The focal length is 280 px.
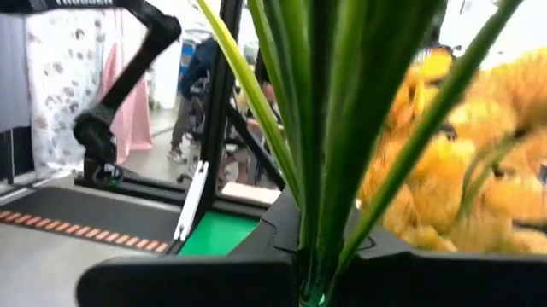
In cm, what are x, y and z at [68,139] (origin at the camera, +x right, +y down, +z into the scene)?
(-172.7, -11.1, 232.7)

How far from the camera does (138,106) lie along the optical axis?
3142mm

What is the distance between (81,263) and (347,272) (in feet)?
5.78

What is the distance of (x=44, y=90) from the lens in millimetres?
2031

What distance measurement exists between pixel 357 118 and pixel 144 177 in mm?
665

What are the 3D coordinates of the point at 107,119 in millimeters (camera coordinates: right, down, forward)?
(-340, -67, 566)

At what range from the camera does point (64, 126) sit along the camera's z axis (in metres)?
2.26

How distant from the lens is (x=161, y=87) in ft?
12.93

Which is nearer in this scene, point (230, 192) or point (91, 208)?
point (230, 192)

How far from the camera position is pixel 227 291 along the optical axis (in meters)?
0.04

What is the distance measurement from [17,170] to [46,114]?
1.486 ft

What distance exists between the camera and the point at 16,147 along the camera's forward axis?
1972 mm

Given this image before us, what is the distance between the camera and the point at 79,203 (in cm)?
193.3

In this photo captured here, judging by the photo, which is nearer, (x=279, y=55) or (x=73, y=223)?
(x=279, y=55)

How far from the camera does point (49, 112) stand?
210.1cm

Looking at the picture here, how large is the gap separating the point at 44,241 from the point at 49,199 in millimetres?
529

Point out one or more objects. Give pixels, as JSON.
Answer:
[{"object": "blossoms", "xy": [466, 170]}]

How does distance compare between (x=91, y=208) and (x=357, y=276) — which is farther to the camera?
(x=91, y=208)
